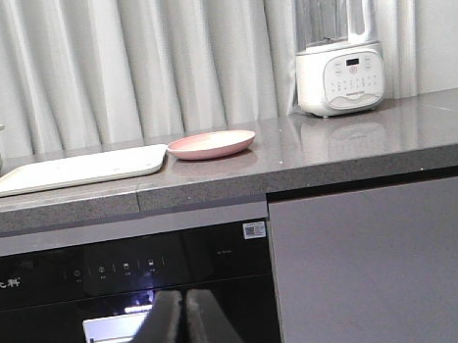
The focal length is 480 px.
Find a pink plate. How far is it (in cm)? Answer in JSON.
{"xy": [194, 152], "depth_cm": 99.9}
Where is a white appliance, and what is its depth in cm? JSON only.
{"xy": [339, 75], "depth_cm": 121.0}
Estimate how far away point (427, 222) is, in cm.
87.7
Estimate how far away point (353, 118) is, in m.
1.215
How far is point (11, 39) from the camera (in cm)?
142.7
